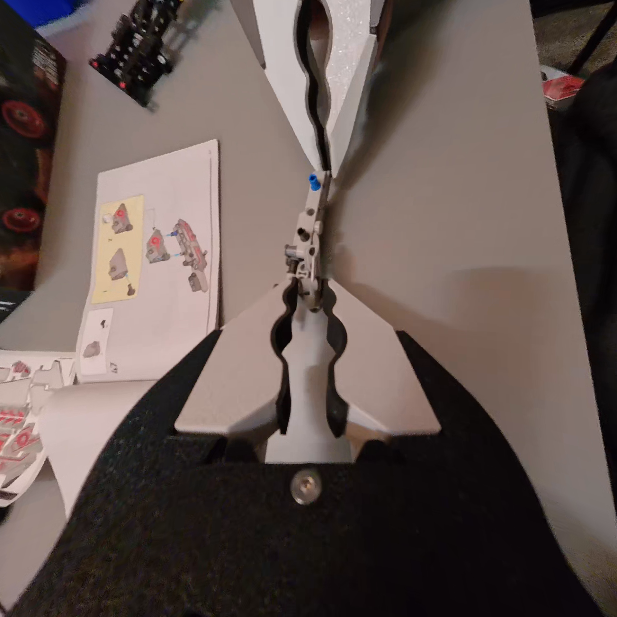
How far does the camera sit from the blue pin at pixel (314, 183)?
Approximately 15 centimeters.
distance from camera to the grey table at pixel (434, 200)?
Approximately 17 centimeters.
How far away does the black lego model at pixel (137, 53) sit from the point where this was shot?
About 23 centimeters from the camera.
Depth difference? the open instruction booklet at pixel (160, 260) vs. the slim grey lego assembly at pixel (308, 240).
by 6 centimeters
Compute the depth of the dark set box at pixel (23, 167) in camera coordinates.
24 centimeters.
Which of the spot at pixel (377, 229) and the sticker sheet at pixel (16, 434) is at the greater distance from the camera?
The more distant is the sticker sheet at pixel (16, 434).
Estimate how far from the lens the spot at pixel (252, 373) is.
Its depth is about 8 centimeters.
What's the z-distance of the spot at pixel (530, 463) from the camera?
Roughly 14 centimeters.
